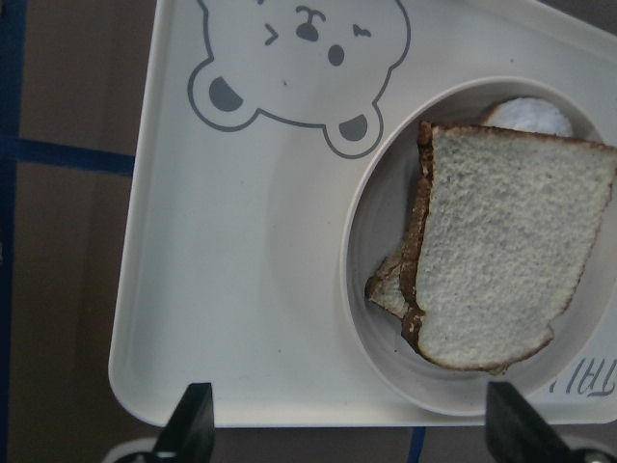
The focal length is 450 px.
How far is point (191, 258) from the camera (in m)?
0.223
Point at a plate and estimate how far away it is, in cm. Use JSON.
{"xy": [378, 217], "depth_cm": 24.9}
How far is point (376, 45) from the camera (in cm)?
23.5
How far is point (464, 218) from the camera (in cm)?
22.9
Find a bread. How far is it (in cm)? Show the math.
Pixel: (487, 265)
Endpoints: (446, 366), (524, 133)
Span in the image = √((524 − 446)² + (366 − 133)²) = 246 px
Actual span ≈ 13.0 cm
Distance = focal length × actual span ÷ span in the image = 450 × 13.0 ÷ 246 = 23.8 cm
